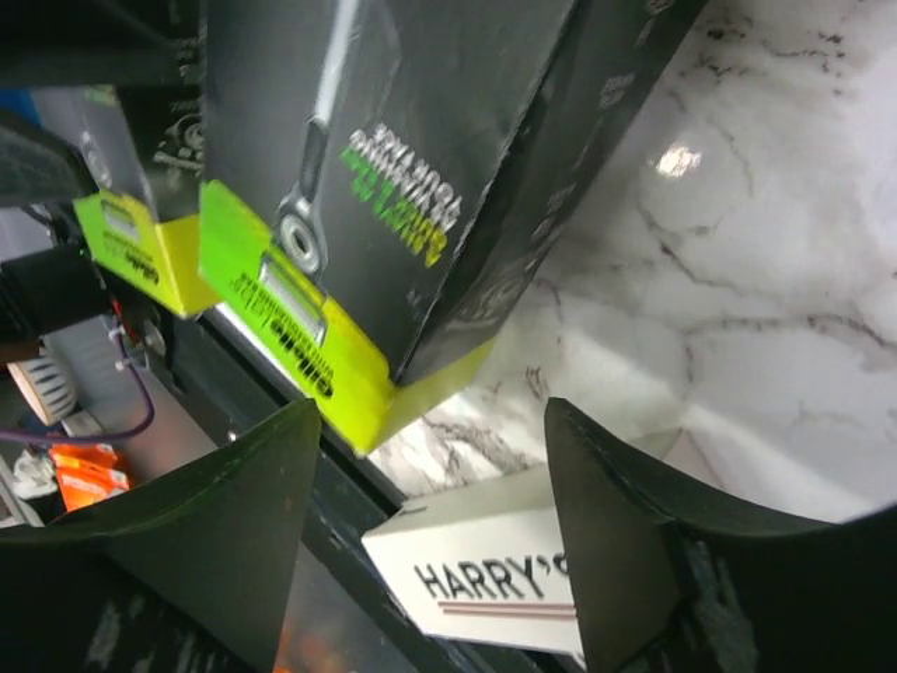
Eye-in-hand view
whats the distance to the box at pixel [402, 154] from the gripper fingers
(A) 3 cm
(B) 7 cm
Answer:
B
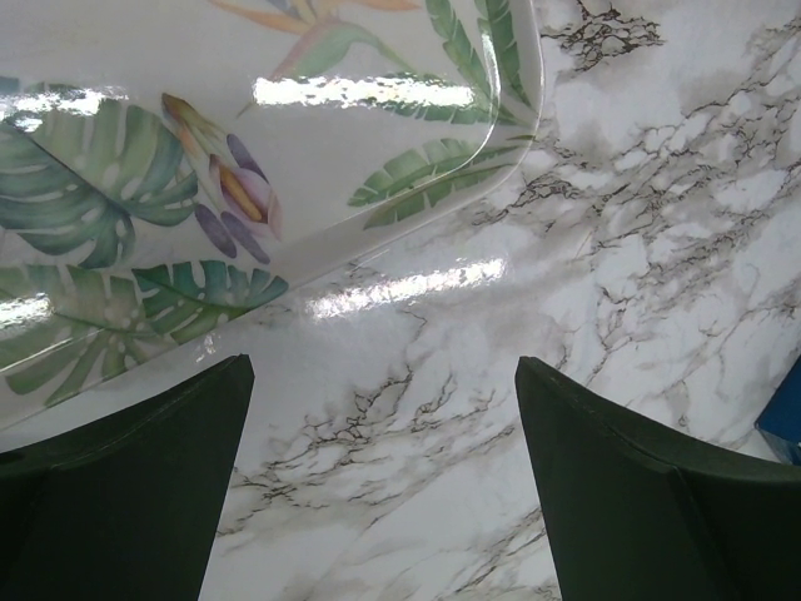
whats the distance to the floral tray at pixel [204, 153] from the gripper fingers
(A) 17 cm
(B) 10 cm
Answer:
B
